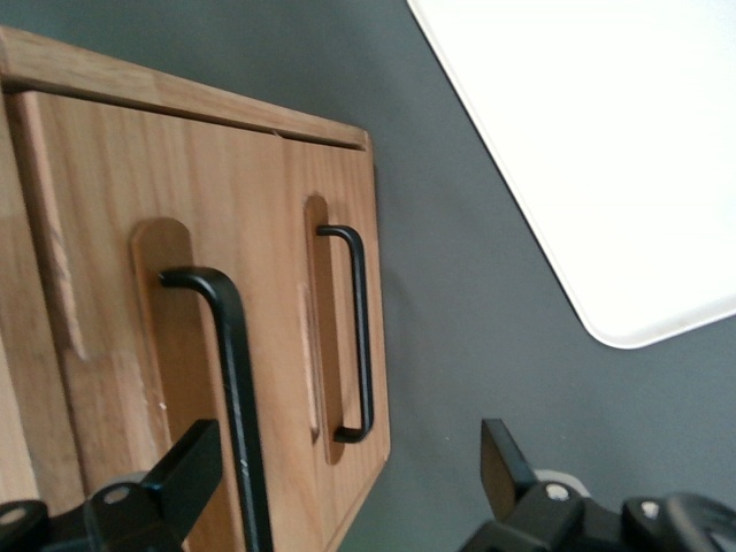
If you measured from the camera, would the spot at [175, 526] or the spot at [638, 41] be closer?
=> The spot at [175, 526], I think.
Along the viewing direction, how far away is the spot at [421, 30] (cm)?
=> The camera is 39 centimetres from the spot at [421, 30].
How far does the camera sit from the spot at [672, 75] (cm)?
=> It's about 33 centimetres away.
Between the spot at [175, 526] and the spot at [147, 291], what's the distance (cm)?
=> Roughly 9 centimetres in a straight line.
